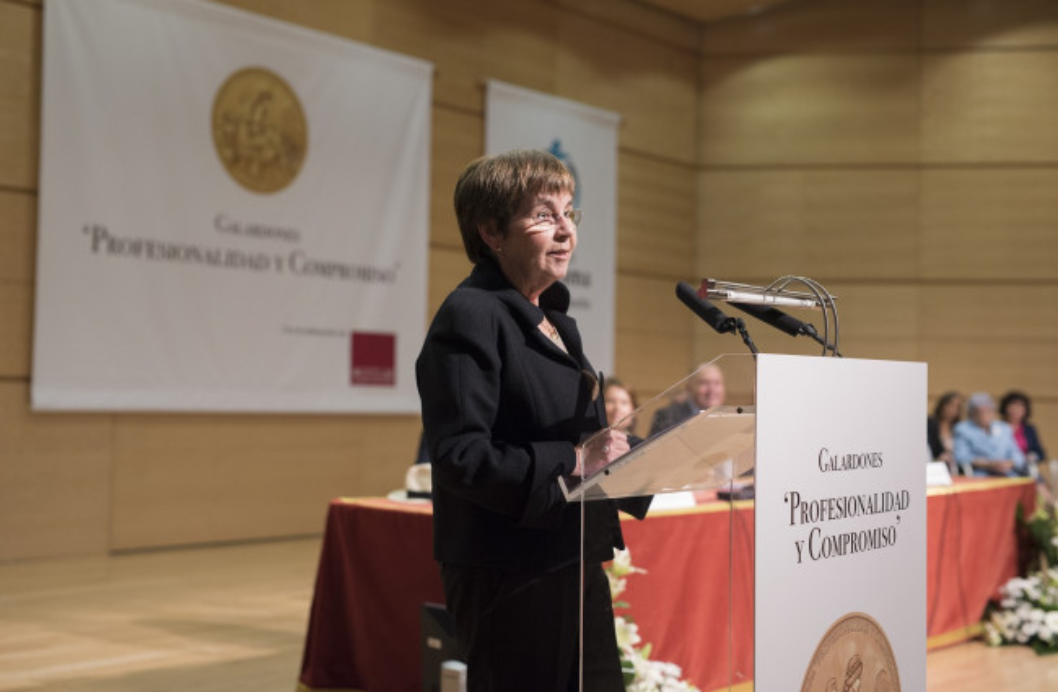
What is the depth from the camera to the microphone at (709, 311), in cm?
202.5
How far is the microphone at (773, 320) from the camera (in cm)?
221.1
